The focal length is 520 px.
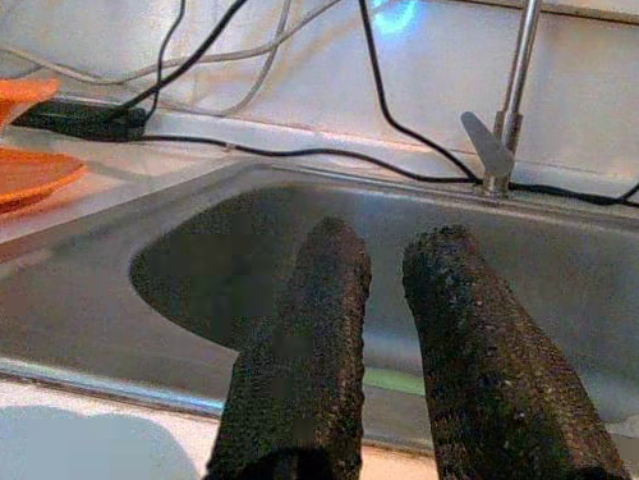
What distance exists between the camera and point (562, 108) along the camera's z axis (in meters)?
0.54

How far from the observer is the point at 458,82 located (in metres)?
0.54

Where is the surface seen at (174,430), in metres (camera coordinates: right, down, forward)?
(-0.034, 0.045, 0.126)

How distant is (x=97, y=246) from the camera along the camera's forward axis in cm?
24.6

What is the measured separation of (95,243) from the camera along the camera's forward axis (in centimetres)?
24.9

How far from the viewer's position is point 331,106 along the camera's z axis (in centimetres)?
57.5

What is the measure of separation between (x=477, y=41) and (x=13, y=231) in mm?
469

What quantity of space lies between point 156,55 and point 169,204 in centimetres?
31.6

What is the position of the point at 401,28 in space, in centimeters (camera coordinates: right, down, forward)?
(9.0, -23.0, 53.8)

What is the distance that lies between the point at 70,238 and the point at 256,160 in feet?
1.01

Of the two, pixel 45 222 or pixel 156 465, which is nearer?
pixel 156 465

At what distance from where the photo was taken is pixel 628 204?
53.3 cm

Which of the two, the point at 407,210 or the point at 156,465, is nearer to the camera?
the point at 156,465

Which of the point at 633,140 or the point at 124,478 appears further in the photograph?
the point at 633,140

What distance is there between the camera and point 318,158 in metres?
0.57

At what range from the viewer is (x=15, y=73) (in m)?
0.61

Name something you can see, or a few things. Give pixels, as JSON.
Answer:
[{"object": "orange plate", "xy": [3, 178]}]

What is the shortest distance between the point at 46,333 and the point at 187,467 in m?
0.07
